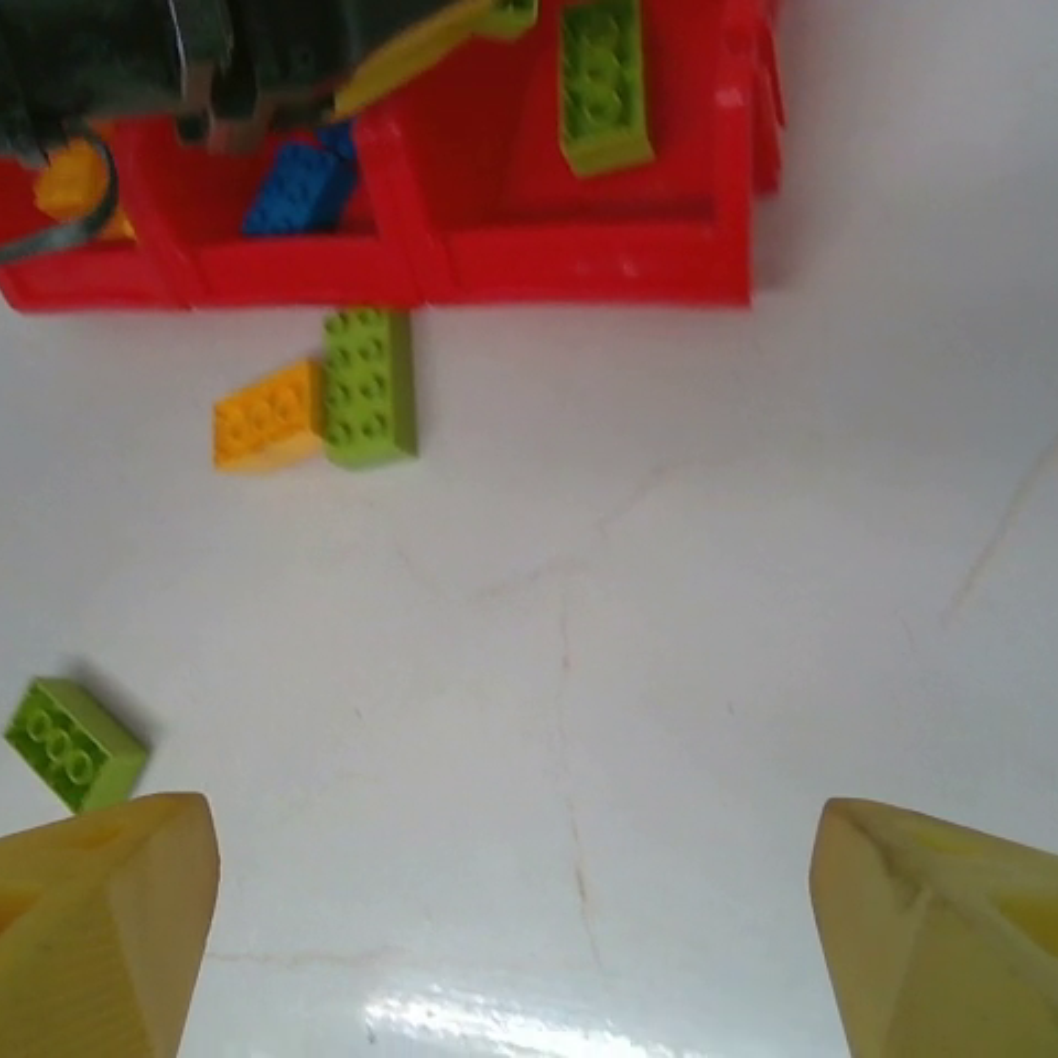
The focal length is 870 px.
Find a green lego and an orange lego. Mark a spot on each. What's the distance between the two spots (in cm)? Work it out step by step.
Green lego: at (602, 38), depth ~ 32.5 cm
Orange lego: at (270, 424), depth ~ 35.6 cm
Difference in the image plane ~ 19.5 cm
Depth difference = 35.6 - 32.5 = 3.1 cm
Straight-line distance = sqrt(difference in the image plane**2 + depth difference**2) = sqrt(19.5**2 + 3.1**2) = 19.7 cm
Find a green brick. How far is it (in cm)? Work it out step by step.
Pixel: (73, 743)
Edges: (42, 778), (106, 714)
Span in pixels = sqrt((106 - 42)**2 + (778 - 714)**2) = 91 px
Actual span ~ 3.8 cm
Distance = focal length * actual span / span in pixels = 870 * 3.8 / 91 = 36.3 cm
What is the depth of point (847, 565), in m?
0.275
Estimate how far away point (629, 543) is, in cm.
30.7
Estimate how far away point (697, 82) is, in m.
0.325
